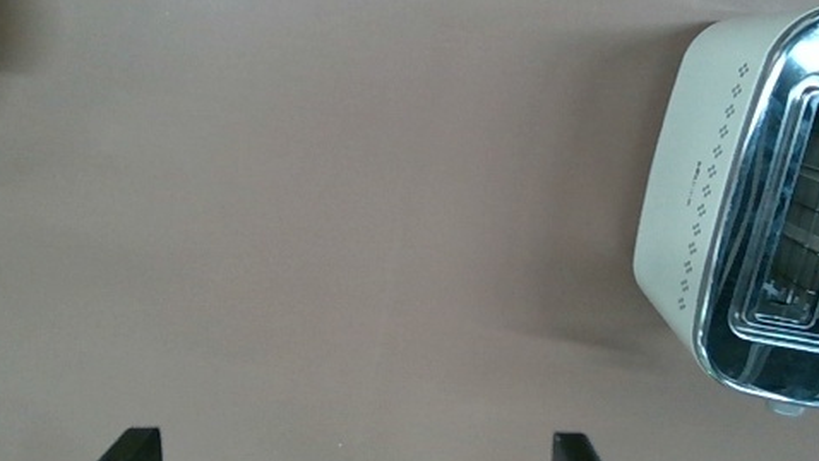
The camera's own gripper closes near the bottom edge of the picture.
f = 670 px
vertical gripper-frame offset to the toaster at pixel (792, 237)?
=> 8 mm up.
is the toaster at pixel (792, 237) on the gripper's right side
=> Yep.
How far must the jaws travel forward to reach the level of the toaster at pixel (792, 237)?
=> 265 mm.
